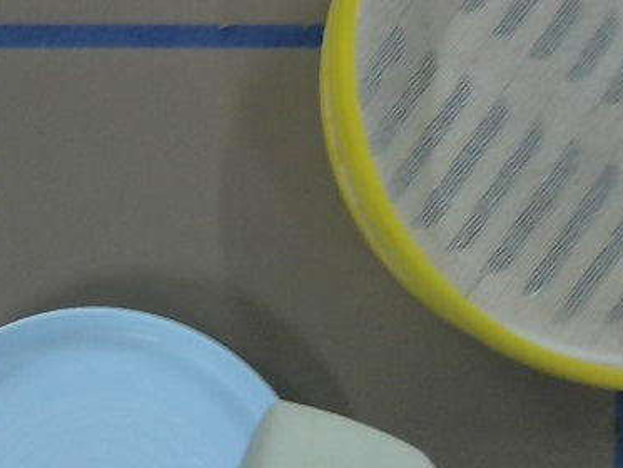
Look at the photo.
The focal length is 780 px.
So is the spot at (12,30) further from the camera than 20 centimetres, would you say? Yes.
Work out how far the spot at (214,365) is from the camera's viewpoint. Reply in plain English. 31 centimetres, roughly.
Can you tell how far the spot at (211,450) is from the camera? Reply in plain English. 32 centimetres.
At what distance from the camera does the spot at (485,10) appear? Reply in plain English. The depth is 30 centimetres.
